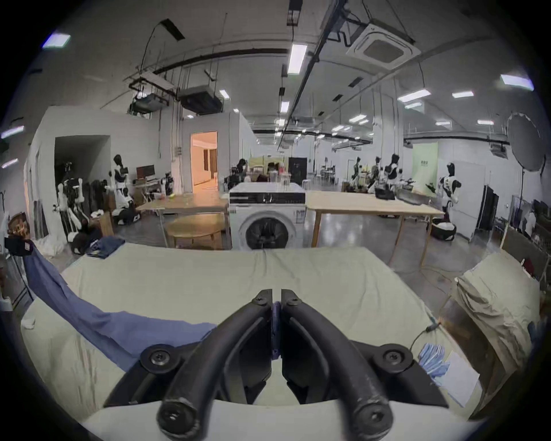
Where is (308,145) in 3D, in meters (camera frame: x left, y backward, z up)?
(-1.544, -7.037, 3.492)

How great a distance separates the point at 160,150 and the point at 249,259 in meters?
6.18

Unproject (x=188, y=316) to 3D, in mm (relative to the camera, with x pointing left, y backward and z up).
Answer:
(300, -449, -329)

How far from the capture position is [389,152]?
479.1 centimetres

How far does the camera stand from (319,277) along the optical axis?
2.236 ft

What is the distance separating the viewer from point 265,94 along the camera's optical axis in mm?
6732

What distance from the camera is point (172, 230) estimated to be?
1503 mm

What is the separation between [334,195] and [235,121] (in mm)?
5389

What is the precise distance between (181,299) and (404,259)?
8.209 ft

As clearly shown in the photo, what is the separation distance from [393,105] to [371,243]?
5993 mm

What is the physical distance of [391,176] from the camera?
10.482 feet

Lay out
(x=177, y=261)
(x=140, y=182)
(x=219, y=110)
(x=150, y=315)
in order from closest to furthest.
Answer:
(x=150, y=315) < (x=177, y=261) < (x=140, y=182) < (x=219, y=110)

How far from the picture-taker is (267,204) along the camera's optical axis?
1.21 meters

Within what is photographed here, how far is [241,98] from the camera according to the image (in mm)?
6722

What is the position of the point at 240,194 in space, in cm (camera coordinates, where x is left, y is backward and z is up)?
(26.2, -118.6, 19.5)

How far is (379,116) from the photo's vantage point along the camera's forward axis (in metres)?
4.58

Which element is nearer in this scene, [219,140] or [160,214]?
[160,214]

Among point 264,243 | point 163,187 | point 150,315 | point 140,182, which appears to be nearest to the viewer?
point 150,315

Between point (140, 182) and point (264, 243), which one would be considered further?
point (140, 182)

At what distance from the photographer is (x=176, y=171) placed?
5224mm

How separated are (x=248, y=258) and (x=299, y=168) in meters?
7.05

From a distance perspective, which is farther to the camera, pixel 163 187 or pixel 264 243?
pixel 163 187

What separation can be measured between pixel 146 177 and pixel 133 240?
10.103 feet
